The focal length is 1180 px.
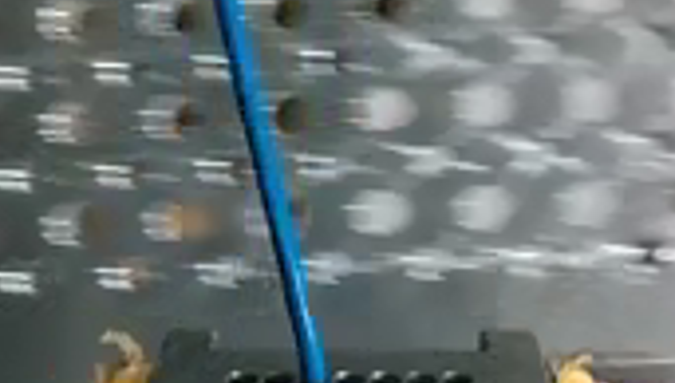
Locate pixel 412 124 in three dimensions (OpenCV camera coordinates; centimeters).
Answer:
(1.4, -1.3, 22.7)

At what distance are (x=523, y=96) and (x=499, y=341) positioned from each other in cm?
10.1

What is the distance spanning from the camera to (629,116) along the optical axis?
22.5cm

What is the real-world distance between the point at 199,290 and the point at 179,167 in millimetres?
24

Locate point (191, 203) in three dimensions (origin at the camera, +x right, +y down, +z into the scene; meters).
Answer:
(-0.028, 0.002, 0.230)

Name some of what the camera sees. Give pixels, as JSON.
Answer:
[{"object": "blue cable", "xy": [246, 45]}]

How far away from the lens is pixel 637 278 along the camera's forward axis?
8.87 inches

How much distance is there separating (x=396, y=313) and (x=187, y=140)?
0.053 m

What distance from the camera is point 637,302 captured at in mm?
225

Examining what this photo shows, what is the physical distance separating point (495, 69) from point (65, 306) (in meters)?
0.095

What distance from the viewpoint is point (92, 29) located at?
0.231 metres

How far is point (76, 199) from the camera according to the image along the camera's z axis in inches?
9.11

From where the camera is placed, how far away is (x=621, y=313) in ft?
0.740

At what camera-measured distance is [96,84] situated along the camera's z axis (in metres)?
0.231

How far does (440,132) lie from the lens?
22.7 cm
